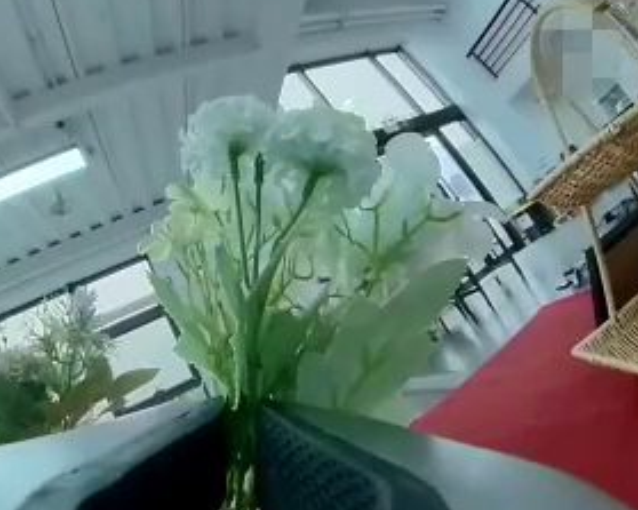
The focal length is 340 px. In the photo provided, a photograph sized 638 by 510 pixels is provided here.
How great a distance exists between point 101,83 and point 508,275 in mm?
4249

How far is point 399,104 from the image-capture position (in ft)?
17.872

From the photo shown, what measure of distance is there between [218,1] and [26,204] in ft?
7.351

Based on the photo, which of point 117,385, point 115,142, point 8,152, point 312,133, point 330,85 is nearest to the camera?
point 312,133

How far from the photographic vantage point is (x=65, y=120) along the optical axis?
1.829 meters

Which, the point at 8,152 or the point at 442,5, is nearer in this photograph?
the point at 8,152

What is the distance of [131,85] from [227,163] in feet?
7.251

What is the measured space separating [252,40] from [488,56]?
5184 mm

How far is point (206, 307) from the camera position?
0.377 feet

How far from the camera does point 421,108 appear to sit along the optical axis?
553.2 centimetres

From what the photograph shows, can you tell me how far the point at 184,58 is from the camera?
1.905 metres

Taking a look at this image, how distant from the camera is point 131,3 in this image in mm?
1453

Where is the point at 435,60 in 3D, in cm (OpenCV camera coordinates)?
(221.9, -345.1, 578.1)

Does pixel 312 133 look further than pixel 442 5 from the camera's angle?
No

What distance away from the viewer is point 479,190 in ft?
16.945

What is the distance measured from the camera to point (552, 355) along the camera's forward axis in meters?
0.501

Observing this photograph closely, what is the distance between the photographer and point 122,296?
3338 mm

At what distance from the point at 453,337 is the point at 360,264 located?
144.21 inches

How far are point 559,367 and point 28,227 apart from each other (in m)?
3.614

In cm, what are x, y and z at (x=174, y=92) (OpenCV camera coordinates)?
(-103.4, -121.3, 225.3)

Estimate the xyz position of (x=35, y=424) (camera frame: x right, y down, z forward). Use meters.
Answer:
(-0.189, 0.122, 0.177)

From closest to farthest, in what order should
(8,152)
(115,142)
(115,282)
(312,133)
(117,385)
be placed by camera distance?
(312,133) → (117,385) → (8,152) → (115,142) → (115,282)

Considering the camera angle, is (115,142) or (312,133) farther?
(115,142)
